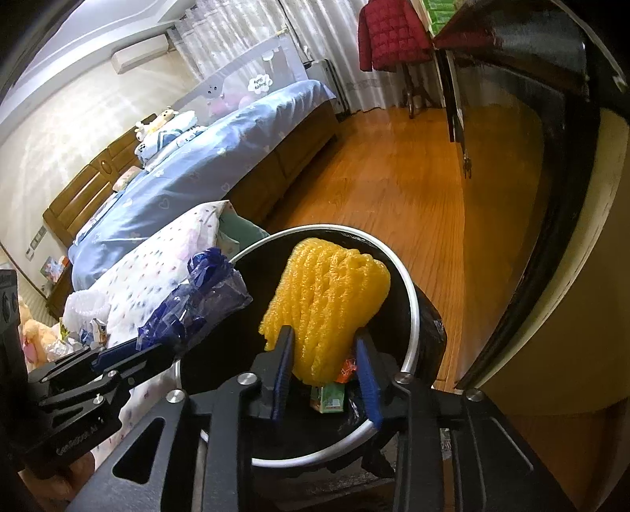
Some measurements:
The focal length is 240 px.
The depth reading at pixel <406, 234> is 804 millimeters.
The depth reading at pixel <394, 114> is 1720 millimeters.
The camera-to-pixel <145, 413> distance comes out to 129 millimeters.
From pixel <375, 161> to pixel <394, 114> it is 972 millimeters.
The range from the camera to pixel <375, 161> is 1217 millimeters.
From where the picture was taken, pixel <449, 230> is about 745 millimeters away.
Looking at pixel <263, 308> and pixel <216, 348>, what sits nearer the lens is pixel <216, 348>.
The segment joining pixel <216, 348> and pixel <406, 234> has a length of 742 millimeters.
